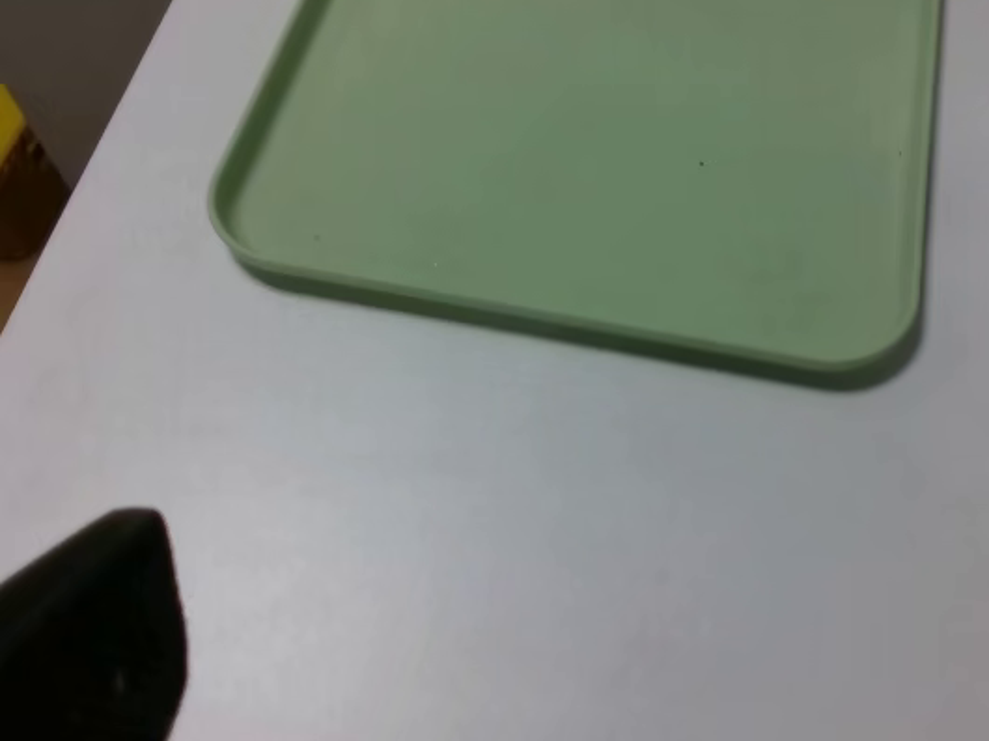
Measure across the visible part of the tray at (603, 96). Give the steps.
Actual size ≈ 25.7 cm
Edges: (271, 67), (932, 112)
Size in the image = sqrt((932 - 271)^2 + (112 - 67)^2) = 663 px
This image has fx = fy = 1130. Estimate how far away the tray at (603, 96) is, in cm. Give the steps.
Depth = focal length * actual size / size in the image = 1130 * 25.7 / 663 = 43.8 cm
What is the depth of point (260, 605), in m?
0.110
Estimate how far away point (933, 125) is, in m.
0.441
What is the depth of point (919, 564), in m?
0.345
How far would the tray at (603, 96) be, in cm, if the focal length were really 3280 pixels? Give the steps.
Depth = focal length * actual size / size in the image = 3280 * 25.7 / 663 = 127.1 cm
